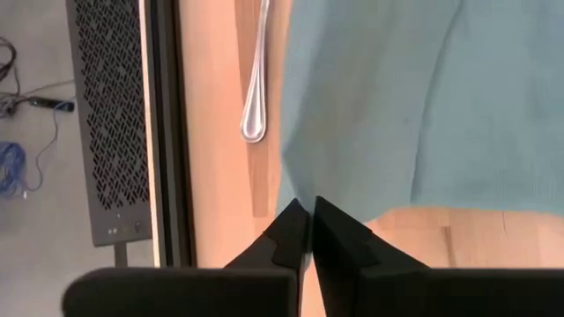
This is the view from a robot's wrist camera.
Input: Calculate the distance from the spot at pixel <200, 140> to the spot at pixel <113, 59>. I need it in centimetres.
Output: 45.3 cm.
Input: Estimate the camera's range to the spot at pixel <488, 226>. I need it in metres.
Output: 0.167 m.
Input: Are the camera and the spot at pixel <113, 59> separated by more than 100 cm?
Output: No.
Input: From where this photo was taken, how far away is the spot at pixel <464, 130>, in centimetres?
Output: 17.0 cm.
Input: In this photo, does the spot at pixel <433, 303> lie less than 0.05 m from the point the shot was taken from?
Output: Yes.
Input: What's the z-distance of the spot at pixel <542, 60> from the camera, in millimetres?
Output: 160 mm.
